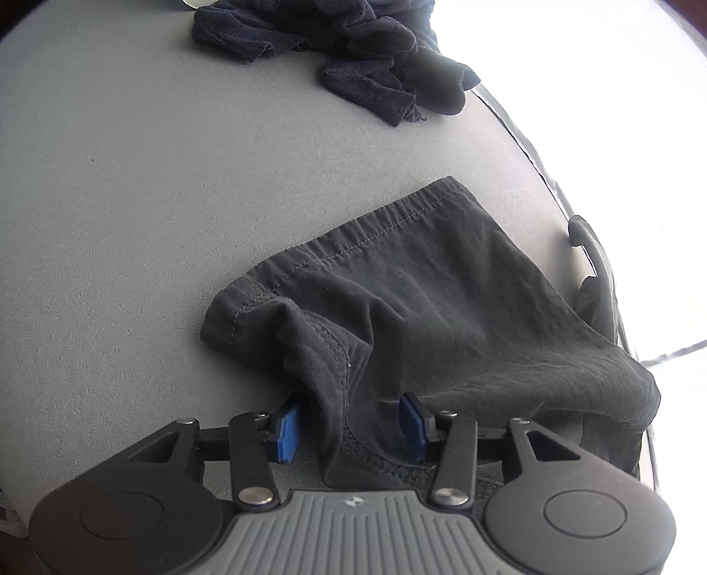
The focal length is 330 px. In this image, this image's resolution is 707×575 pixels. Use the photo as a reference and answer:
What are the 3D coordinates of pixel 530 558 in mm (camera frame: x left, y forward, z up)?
(-30, 40, -40)

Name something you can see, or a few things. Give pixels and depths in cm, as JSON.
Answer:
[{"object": "crumpled black garment", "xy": [375, 57], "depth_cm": 27.7}, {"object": "grey table", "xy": [111, 199], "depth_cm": 14.8}]

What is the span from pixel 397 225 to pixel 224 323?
5.61 inches

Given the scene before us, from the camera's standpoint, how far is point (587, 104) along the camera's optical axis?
363 millimetres

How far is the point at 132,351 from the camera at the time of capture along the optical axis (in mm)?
132

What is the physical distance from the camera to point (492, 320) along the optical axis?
0.785 feet

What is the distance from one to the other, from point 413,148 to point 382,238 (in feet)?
0.463

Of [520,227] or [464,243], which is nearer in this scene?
[464,243]

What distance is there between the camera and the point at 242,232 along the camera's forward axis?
180 millimetres

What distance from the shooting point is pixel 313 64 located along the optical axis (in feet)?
0.903

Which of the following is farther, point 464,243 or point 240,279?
point 464,243

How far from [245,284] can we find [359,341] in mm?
62

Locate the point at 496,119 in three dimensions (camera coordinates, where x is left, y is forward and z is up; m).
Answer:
(-0.255, 0.472, 0.362)

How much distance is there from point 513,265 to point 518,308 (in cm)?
3.8

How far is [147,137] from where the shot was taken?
16.9cm

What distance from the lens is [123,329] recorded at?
0.434 ft

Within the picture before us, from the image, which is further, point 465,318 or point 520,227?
point 520,227

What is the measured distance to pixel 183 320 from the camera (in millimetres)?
149
